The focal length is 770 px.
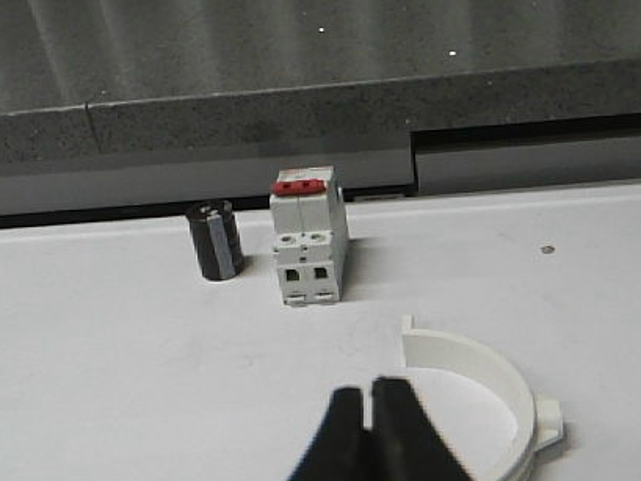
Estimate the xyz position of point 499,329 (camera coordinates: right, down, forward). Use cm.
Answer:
(9.8, 4.9, 42.1)

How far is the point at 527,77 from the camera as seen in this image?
0.506 meters

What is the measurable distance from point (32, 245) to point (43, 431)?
22.3 cm

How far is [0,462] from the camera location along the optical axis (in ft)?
1.277

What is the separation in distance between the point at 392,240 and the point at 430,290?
0.225ft

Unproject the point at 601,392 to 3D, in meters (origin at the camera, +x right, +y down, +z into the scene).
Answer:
(0.135, 0.073, 0.367)

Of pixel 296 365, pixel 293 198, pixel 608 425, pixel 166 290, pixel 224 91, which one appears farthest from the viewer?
pixel 224 91

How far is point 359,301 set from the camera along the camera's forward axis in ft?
1.529

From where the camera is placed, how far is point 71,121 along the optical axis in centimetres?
57.0

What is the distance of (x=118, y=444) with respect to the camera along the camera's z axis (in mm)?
388

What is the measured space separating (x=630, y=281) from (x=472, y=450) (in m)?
0.162

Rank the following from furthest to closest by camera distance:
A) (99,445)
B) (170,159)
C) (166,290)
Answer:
1. (170,159)
2. (166,290)
3. (99,445)

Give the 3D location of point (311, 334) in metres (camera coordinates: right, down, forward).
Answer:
(-0.005, 0.054, 0.443)

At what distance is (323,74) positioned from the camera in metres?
0.554

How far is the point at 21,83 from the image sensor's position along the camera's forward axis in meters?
0.638

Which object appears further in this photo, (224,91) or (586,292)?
(224,91)

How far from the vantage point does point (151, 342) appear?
460 millimetres

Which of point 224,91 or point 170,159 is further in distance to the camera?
point 170,159

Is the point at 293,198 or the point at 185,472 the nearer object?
the point at 185,472

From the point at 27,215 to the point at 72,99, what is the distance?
0.377ft

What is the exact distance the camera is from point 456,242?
50.9 centimetres

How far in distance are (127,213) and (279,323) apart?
218 millimetres

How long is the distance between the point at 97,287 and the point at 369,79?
0.231m
